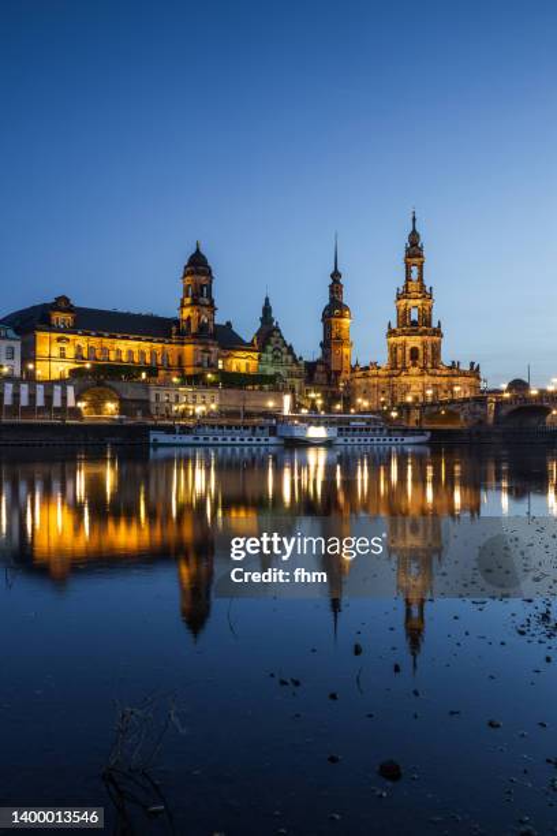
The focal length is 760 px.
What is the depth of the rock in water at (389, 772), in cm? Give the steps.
Edge pixels: (377, 771), (402, 771)
Real size ≈ 25.3 cm
Apparent size = 402 - 377 = 25 px
Depth = focal length * real size / apparent size = 760 * 25.3 / 25 = 769.1 cm
